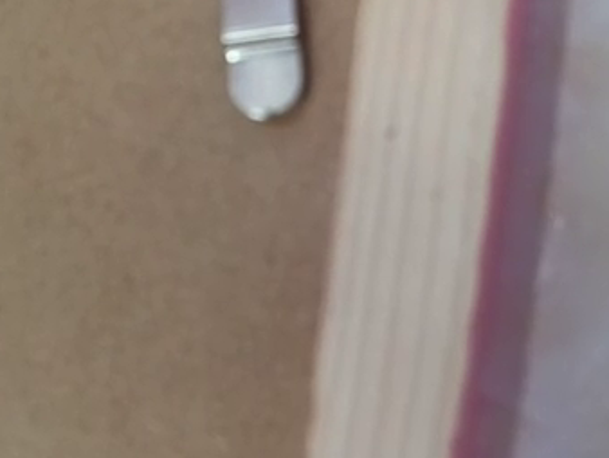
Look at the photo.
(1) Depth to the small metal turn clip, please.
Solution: About 10.9 cm
